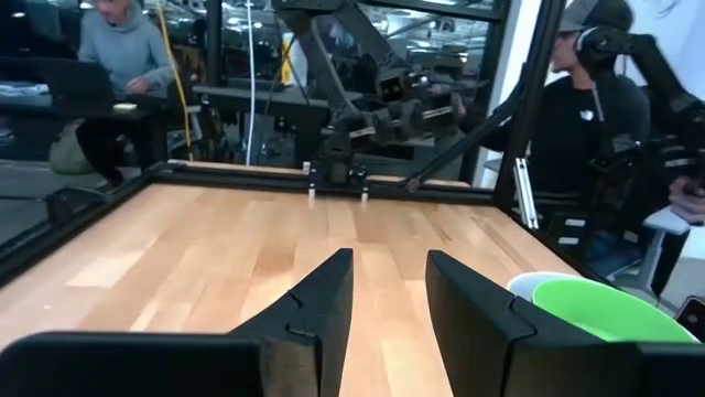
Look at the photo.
What's the depth of the point at <488, 50> in this frame? (Unit: metres) Answer in a sentence.
It's roughly 3.212 m from the lens.
What's the depth of the point at <123, 188> in this frame? (Unit: metres) Answer in a sentence.
It's roughly 0.586 m from the lens.
What's the depth of the point at <597, 200> in this frame? (Unit: metres) Answer in a sentence.
It's roughly 0.768 m from the lens.
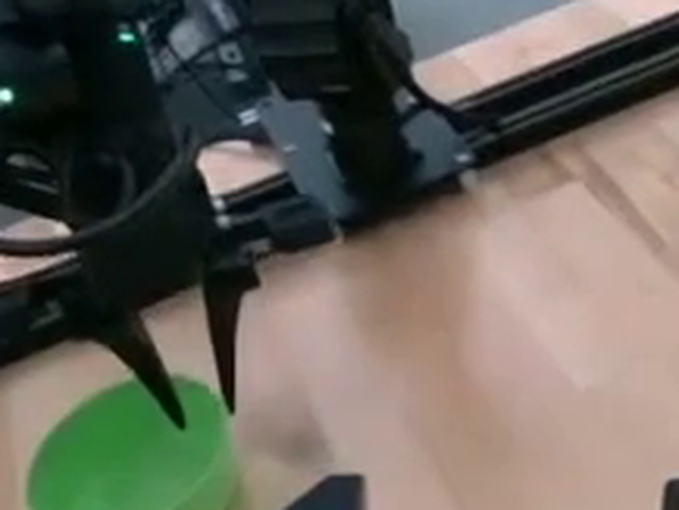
What's the depth of the point at <458, 20> in this frame? (Unit: metres) Answer in a sentence.
It's roughly 2.966 m from the lens.
What's the depth of the point at <82, 423> in this frame? (Unit: metres) Answer in a sentence.
It's roughly 0.610 m from the lens.
What's the depth of the point at <495, 398> in this frame? (Unit: metres) Answer in a sentence.
It's roughly 0.588 m from the lens.
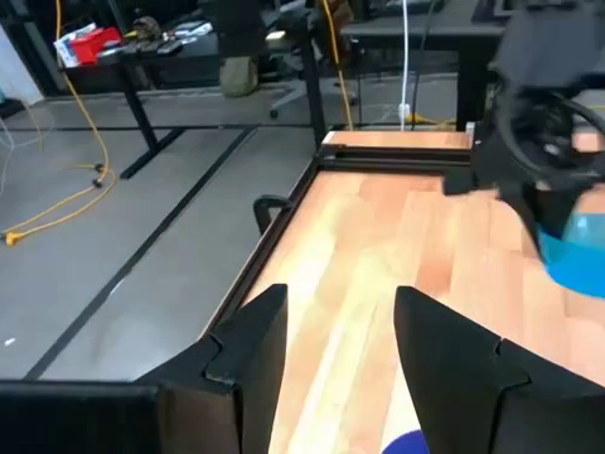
What's the depth of the point at <361, 124> in this frame? (Unit: metres) Answer in a sentence.
It's roughly 2.587 m from the lens.
What's the depth of the point at <100, 252> in this frame? (Unit: metres) Answer in a sentence.
It's roughly 2.212 m from the lens.
What's the depth of the point at <348, 133> in this frame? (Unit: metres) Answer in a sentence.
It's roughly 0.943 m from the lens.
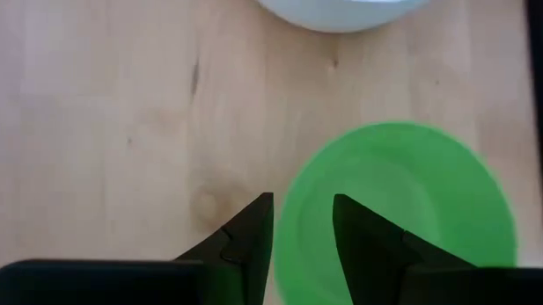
What's the depth of the point at <479, 203> in this frame? (Unit: metres) Answer in a sentence.
It's roughly 0.160 m from the lens.
What's the depth of the point at <127, 69> in this frame? (Unit: metres) Answer in a sentence.
It's roughly 0.165 m from the lens.
What's the depth of the point at <418, 208> in this frame? (Unit: metres) Answer in a sentence.
It's roughly 0.171 m from the lens.
